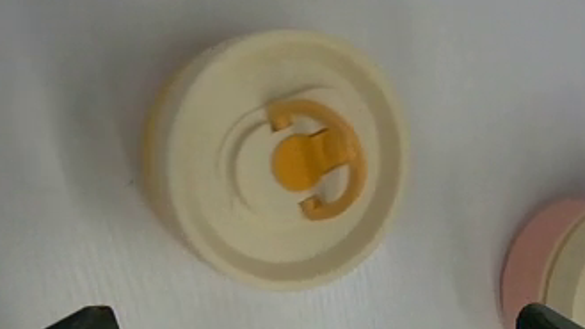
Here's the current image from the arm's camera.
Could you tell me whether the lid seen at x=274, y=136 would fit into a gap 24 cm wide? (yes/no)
yes
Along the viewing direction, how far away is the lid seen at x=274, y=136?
299 mm
